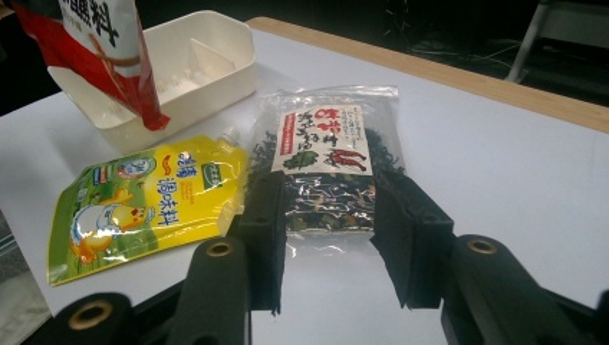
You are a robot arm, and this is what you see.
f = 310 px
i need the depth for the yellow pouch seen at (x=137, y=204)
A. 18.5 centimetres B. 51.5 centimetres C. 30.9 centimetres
C.

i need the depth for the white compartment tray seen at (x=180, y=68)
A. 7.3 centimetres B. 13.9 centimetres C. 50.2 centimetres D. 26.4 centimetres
C.

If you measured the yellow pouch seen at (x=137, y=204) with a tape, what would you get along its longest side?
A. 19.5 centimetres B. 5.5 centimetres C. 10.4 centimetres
A.

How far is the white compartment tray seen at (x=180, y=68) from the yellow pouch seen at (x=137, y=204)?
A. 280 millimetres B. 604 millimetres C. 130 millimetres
A.

